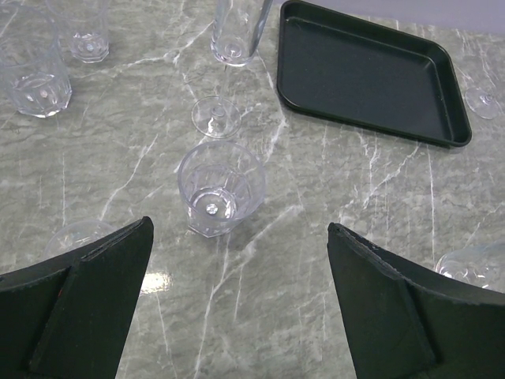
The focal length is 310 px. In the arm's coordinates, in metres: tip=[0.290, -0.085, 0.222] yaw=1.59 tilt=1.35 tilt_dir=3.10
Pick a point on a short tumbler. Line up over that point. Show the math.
Short tumbler: pixel (222, 177)
Where the gripper would land: (197, 291)
Error right in the picture: about 0.018 m
Error up in the picture: about 0.139 m
Picture right, in the arm's axes = (cos(yaw), sin(yaw)) = (cos(1.59), sin(1.59)) = (-0.019, 1.000)
Picture up, in the arm's axes = (-sin(yaw), cos(yaw)) = (-1.000, -0.019)
Move = error right * picture right + error up * picture up = 0.018 * (-0.019, 1.000) + 0.139 * (-1.000, -0.019) = (-0.139, 0.015) m
Goal = tip + move = (0.290, -0.085) + (-0.139, 0.015) = (0.151, -0.070) m
Length of the move = sqrt((-0.139)^2 + 0.015^2) = 0.140 m
Lined up before the move (within 0.02 m)? 0.140 >= 0.02, so no
